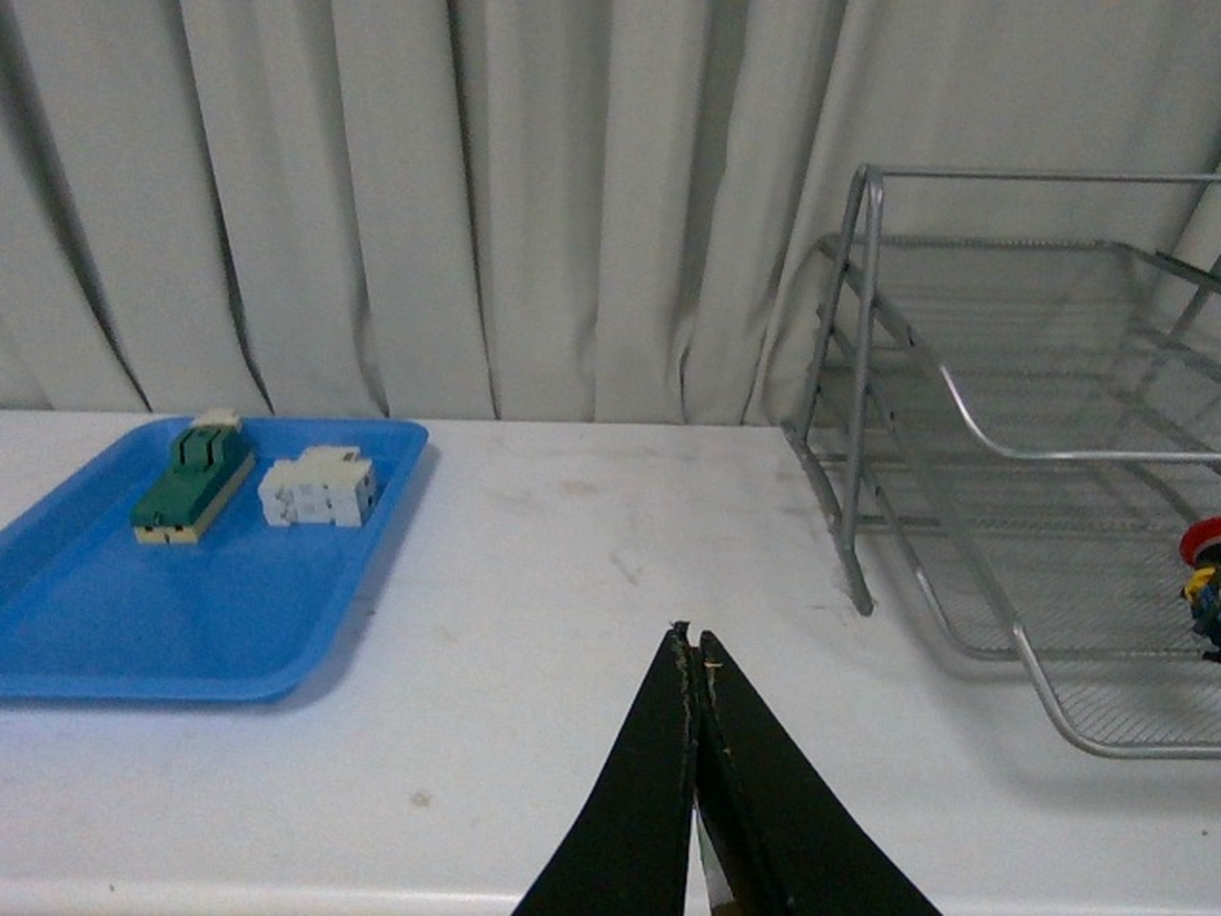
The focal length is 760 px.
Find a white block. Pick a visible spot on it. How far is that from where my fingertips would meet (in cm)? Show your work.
Where the fingertips would meet: pixel (676, 630), depth ≈ 10.2 cm
White block: pixel (317, 489), depth ≈ 57.1 cm
Ahead = object depth - fingertip depth = 57.1 - 10.2 = 46.9 cm
Right of the fingertips ≈ -22.8 cm
Down from the fingertips ≈ -0.6 cm
Total distance = √(ahead² + right² + down²) = √(46.9² + (-22.8)² + (-0.6)²) = 52.2 cm
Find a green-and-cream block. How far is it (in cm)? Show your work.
Position in the image: (191, 489)
Edge pixels: (169, 466), (225, 505)
Size in the image = √((225 - 169)² + (505 - 466)²) = 68 px
True size ≈ 5.5 cm
Depth = focal length · true size / size in the image = 760 · 5.5 / 68 = 61.5 cm
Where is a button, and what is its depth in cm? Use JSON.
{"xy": [1204, 542], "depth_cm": 38.3}
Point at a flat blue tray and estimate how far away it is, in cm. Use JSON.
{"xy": [115, 611], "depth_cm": 49.9}
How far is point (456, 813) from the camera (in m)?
0.373
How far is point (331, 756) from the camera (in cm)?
40.1
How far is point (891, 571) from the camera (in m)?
0.547
